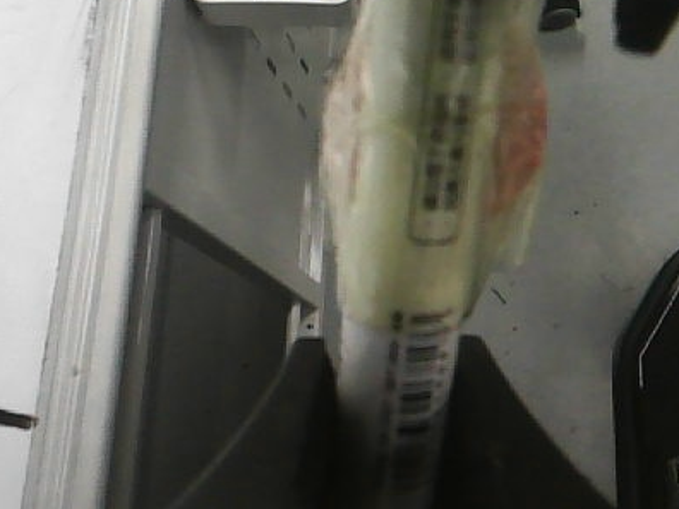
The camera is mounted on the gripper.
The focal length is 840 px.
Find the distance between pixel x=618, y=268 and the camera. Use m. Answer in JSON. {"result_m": 1.036}
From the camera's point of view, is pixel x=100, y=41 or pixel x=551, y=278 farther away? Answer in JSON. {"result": "pixel x=551, y=278"}
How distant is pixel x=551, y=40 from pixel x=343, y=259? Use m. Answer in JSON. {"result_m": 1.106}
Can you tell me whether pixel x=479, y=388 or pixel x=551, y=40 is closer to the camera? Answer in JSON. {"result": "pixel x=479, y=388"}
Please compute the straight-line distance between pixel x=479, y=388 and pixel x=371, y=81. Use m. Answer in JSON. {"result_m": 0.039}
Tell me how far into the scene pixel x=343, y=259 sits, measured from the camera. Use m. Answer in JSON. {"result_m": 0.093}
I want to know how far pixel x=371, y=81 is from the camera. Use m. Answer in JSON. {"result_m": 0.082}
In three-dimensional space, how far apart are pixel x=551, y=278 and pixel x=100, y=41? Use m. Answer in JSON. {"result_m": 0.868}
